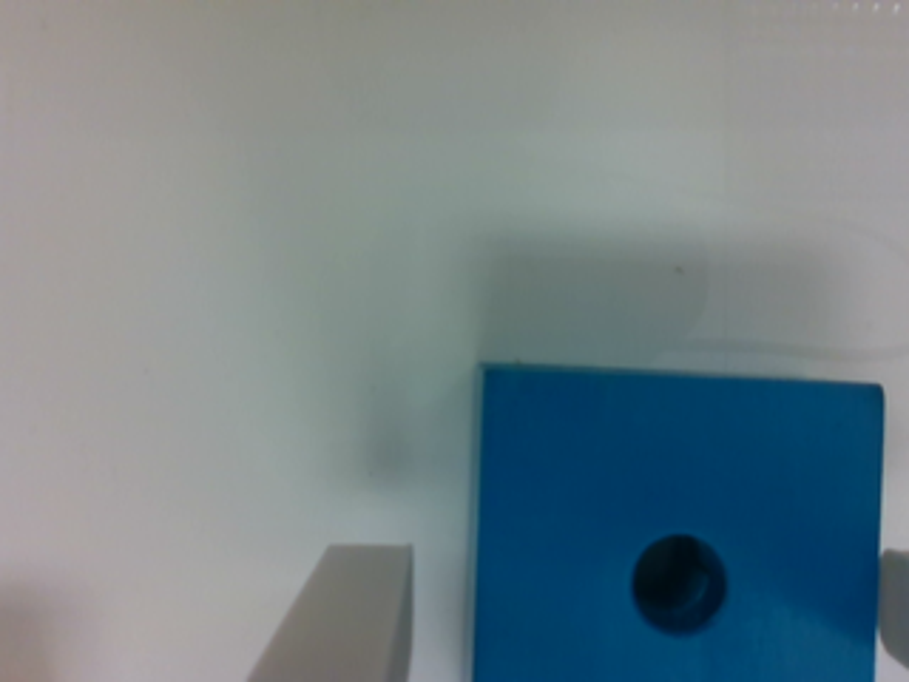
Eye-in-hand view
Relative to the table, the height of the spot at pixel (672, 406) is 28 mm.
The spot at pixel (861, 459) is 29 mm above the table.
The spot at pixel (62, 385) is 0 mm above the table.
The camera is 176 mm above the table.
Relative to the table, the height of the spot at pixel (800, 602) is 29 mm.
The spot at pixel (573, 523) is 28 mm above the table.
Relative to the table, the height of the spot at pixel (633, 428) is 28 mm.
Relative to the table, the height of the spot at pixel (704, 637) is 29 mm.
